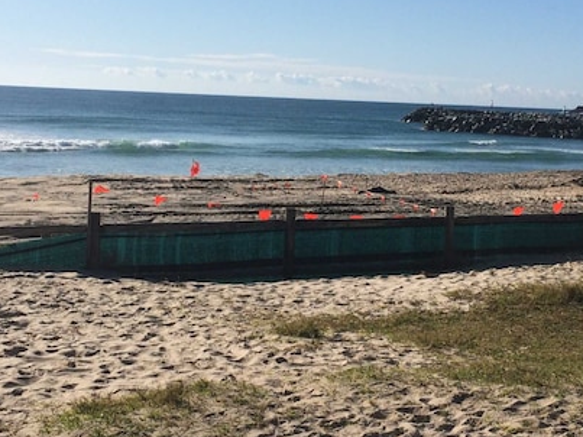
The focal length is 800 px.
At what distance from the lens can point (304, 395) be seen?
21.2ft

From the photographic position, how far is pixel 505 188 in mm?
30254

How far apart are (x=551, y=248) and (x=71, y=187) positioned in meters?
19.5

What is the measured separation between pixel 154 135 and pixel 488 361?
59947 mm

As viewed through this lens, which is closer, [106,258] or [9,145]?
[106,258]

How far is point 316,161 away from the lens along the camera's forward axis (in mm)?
45764

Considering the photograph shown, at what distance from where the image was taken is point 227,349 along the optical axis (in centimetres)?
789

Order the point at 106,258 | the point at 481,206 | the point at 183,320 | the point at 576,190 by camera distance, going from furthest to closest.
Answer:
the point at 576,190
the point at 481,206
the point at 106,258
the point at 183,320

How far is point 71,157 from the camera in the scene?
44272 millimetres

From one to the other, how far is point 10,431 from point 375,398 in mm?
2623

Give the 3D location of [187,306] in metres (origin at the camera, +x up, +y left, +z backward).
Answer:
(-1.02, 1.23, -9.78)

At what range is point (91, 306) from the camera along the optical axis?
9.54m

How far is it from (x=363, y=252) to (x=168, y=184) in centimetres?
1800

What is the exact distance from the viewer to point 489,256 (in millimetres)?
13297

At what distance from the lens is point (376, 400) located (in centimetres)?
632

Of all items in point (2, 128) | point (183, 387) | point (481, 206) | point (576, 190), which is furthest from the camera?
point (2, 128)

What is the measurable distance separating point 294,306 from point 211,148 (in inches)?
1715

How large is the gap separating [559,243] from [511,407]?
27.3 ft

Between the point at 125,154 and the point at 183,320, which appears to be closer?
the point at 183,320

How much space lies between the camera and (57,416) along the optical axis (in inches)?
234

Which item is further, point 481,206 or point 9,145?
point 9,145

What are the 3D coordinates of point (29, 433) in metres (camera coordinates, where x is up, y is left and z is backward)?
(-1.42, 1.74, -5.63)

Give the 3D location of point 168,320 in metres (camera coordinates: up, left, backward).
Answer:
(-1.10, 1.34, -9.06)
